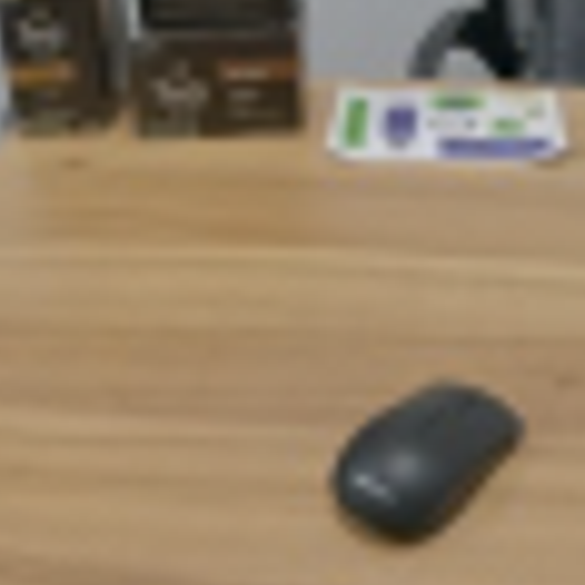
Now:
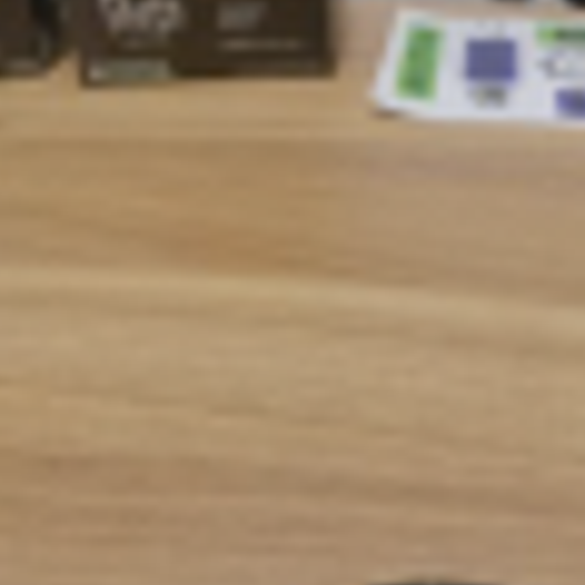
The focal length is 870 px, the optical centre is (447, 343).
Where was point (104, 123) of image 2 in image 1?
[158, 162]
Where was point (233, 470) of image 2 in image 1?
[265, 332]
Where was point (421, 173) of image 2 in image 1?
[357, 191]
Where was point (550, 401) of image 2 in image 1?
[422, 299]
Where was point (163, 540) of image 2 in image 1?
[234, 361]
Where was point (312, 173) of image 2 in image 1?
[294, 192]
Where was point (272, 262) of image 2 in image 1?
[276, 240]
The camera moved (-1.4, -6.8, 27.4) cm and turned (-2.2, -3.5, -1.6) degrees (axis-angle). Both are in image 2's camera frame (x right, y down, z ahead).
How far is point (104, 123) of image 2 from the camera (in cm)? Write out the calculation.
Same point in image 1: (158, 162)
Lens distortion: too large to triangulate
Depth ≈ 41.6 cm
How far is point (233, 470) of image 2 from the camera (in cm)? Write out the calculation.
Same point in image 1: (265, 332)
Lens distortion: too large to triangulate
Depth ≈ 25.3 cm
